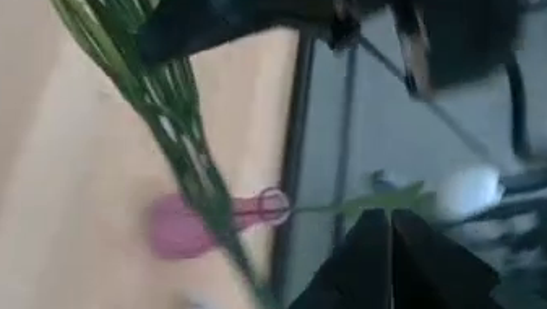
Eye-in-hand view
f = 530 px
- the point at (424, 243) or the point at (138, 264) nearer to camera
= point at (424, 243)
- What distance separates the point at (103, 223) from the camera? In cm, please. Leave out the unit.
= 51.0
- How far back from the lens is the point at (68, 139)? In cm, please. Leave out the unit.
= 50.2
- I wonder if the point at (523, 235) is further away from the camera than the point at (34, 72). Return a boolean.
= true
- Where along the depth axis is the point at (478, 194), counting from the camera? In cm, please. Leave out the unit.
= 38.3
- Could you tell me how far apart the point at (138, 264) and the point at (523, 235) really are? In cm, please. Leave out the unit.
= 268.0
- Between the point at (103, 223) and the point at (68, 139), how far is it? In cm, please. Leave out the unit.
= 8.3
